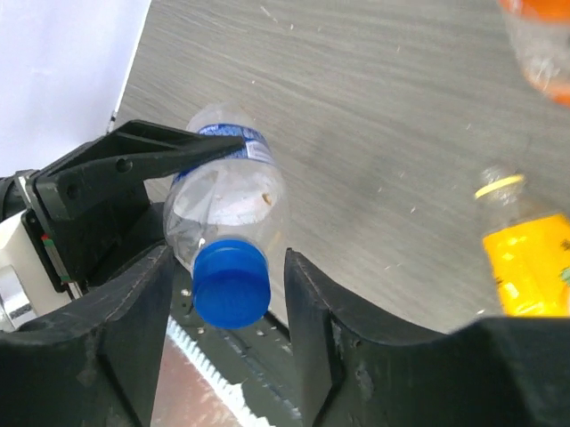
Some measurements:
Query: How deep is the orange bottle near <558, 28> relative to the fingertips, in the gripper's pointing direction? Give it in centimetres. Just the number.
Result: 8.7
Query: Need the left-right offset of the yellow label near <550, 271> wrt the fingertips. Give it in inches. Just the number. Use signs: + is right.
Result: 7.6
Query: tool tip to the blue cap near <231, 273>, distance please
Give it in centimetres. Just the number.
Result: 1.3
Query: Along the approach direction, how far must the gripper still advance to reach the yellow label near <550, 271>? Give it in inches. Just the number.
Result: 1.5
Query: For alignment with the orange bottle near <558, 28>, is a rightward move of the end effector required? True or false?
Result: true
